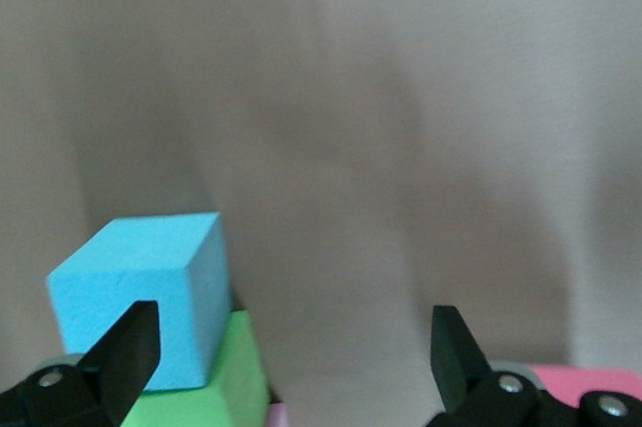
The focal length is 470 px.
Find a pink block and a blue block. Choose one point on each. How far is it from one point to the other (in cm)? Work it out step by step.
Pink block: at (276, 418), depth ≈ 26.5 cm
Blue block: at (163, 258), depth ≈ 19.7 cm
Offset across the image ≈ 11.5 cm
Depth offset = 26.5 − 19.7 = 6.8 cm
Distance = √(offset across the image² + depth offset²) = √(11.5² + 6.8²) = 13.4 cm
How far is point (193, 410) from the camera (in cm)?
20.4
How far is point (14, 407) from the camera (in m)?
0.101
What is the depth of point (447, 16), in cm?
20.2
